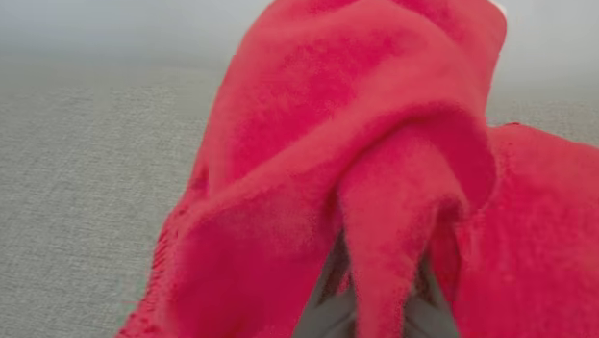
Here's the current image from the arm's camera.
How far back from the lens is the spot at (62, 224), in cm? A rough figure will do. 22 cm, roughly.
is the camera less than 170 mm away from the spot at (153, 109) No
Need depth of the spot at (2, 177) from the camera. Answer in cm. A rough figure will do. That's 23 cm.
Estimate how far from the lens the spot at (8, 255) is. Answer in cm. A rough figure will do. I'd say 21 cm.
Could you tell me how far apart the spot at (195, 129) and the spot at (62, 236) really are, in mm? Approximately 74 mm.
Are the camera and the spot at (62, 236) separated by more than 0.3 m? No
